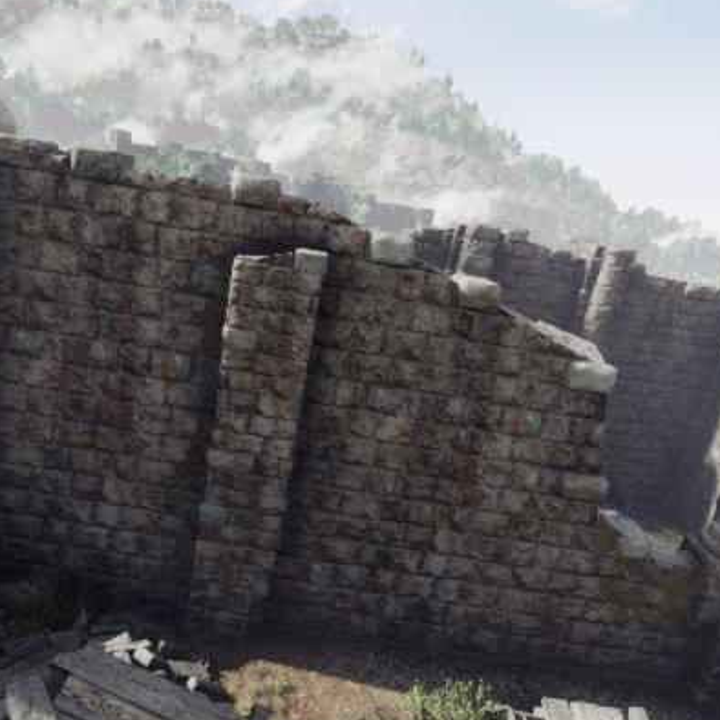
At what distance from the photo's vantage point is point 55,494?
9.69 metres

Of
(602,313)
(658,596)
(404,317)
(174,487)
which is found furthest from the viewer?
(602,313)

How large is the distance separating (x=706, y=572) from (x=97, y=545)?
34.9ft

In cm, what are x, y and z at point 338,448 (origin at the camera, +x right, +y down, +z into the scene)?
(-36, 145, 962)

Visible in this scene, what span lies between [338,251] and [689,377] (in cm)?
1561

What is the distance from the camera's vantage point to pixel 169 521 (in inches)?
389

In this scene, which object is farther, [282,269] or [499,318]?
[499,318]

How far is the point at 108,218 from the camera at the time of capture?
8.46m

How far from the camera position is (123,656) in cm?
816

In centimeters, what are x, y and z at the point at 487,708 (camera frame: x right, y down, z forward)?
(193, 534, 908)

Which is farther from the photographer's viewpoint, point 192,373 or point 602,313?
point 602,313

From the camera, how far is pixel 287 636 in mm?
10394

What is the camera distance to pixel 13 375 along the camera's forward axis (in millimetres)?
9078

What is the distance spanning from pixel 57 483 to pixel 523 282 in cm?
1427

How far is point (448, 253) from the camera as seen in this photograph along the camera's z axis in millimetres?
18192

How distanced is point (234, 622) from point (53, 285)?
623 centimetres

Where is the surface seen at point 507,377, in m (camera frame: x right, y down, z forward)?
(2.32, 0.27, 9.42)

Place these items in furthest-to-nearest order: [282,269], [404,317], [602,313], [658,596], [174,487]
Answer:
[602,313], [658,596], [174,487], [404,317], [282,269]

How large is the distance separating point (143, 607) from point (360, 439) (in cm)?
505

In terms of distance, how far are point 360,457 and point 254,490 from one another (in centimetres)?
180

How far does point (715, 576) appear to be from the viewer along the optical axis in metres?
10.4

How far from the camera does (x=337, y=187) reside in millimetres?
57318

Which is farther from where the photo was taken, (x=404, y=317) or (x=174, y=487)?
(x=174, y=487)
